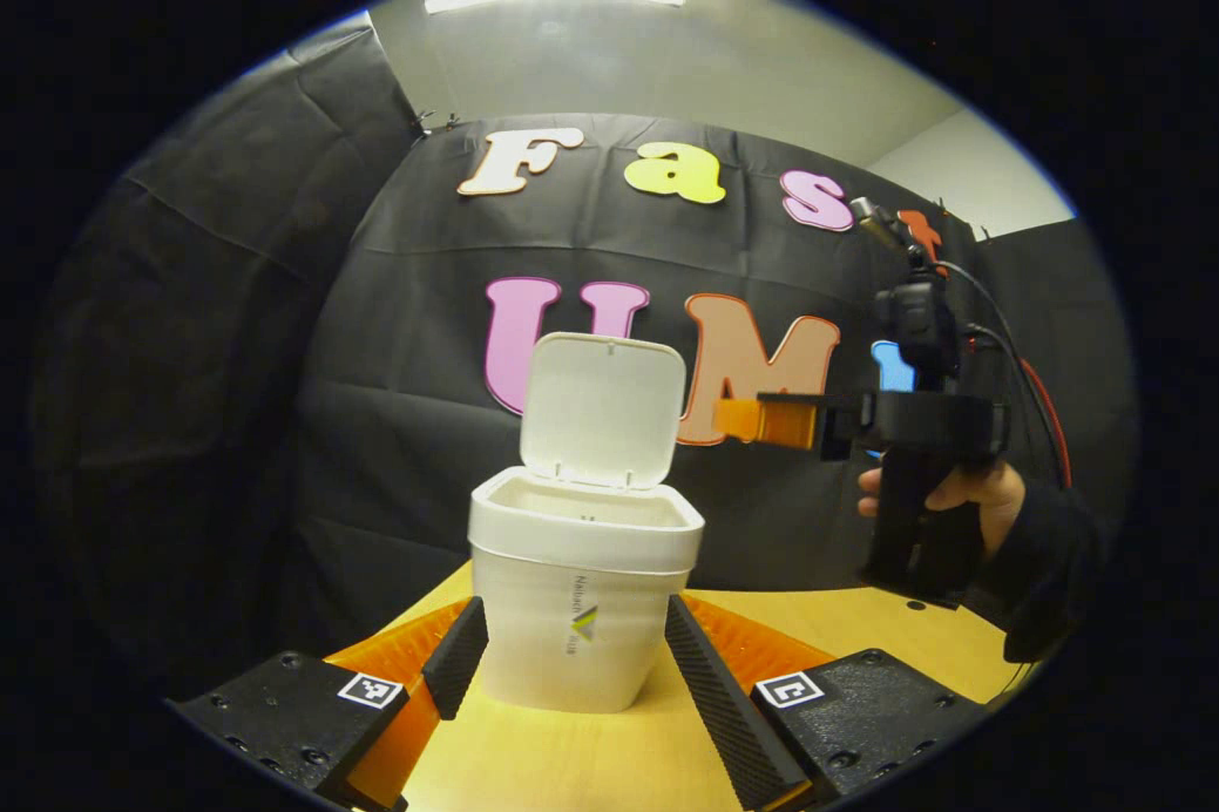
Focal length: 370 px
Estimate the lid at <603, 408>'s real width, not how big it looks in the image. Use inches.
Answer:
Close to 7 inches.
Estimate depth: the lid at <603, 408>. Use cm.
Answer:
It's 44 centimeters away.
